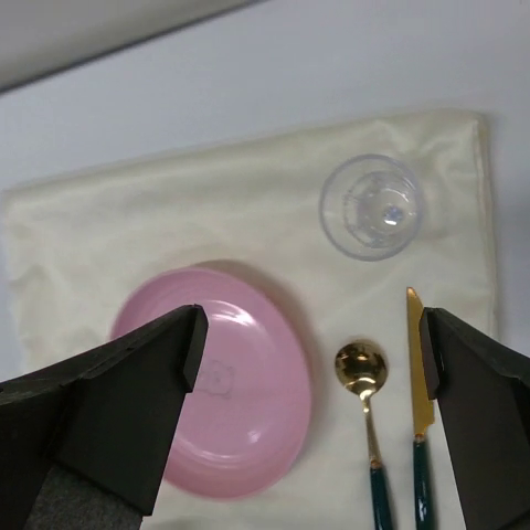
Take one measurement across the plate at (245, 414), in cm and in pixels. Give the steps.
Physical span ≈ 19.7 cm
Edges: (179, 270), (262, 490)
Span in pixels = √((262 - 179)² + (490 - 270)²) = 235 px
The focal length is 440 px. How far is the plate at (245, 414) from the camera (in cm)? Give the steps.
Distance from the camera = focal length · physical span / span in pixels = 440 · 19.7 / 235 = 36.9 cm
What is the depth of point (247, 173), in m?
0.357
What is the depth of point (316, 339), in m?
0.347
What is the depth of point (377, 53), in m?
0.321
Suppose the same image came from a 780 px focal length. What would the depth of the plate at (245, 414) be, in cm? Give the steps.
Distance from the camera = focal length · physical span / span in pixels = 780 · 19.7 / 235 = 65.4 cm
